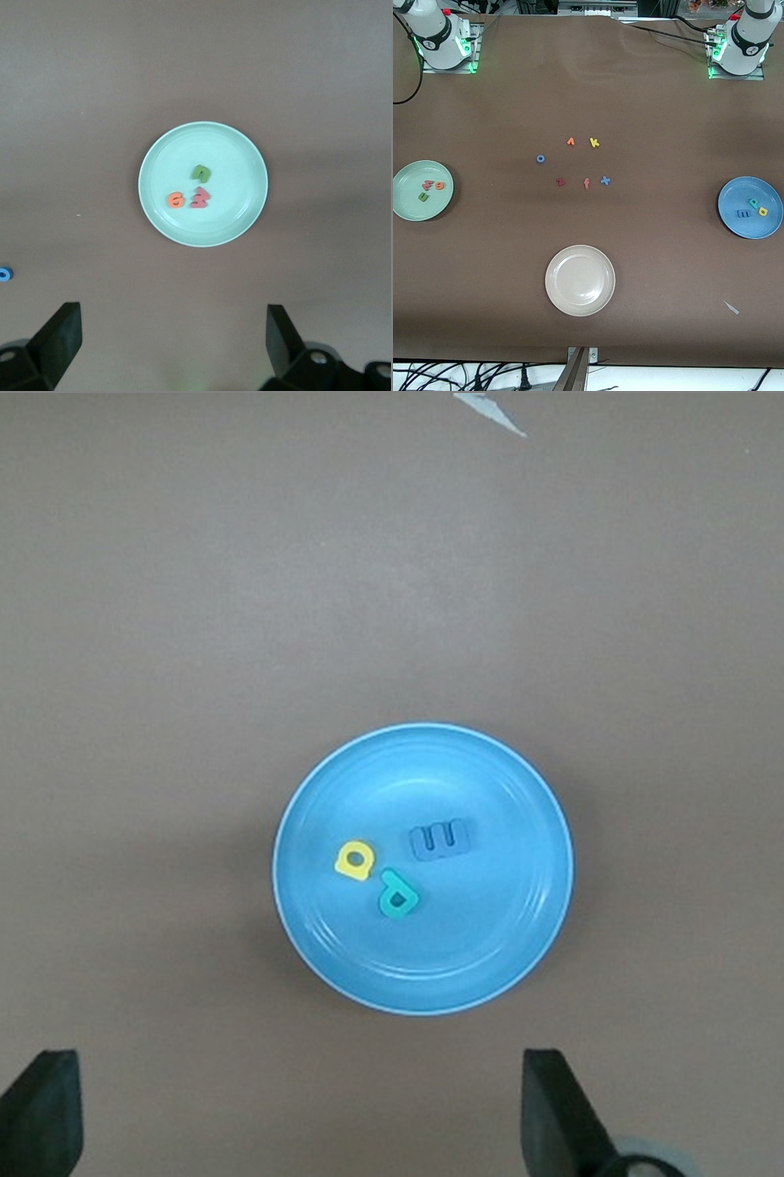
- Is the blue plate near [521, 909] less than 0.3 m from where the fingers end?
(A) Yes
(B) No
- B
